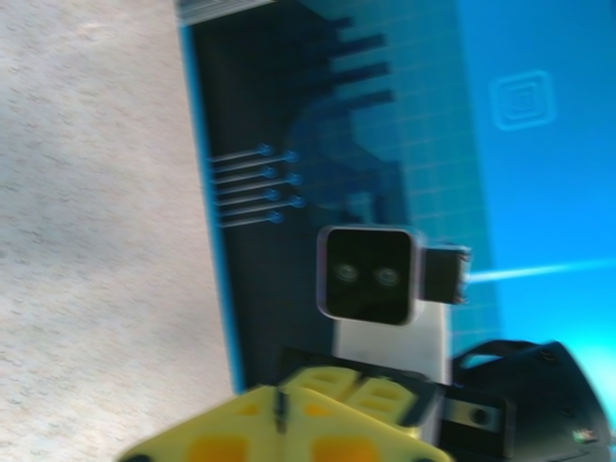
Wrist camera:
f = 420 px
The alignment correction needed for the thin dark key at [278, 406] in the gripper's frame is 1 mm to the left and 12 mm up.
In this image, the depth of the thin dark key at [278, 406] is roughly 79 mm.
